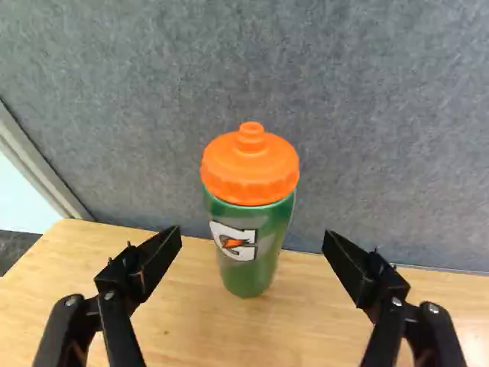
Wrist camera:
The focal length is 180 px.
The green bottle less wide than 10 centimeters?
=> Yes
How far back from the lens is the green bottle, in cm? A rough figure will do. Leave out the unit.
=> 17
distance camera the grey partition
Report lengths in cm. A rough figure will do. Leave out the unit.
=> 17
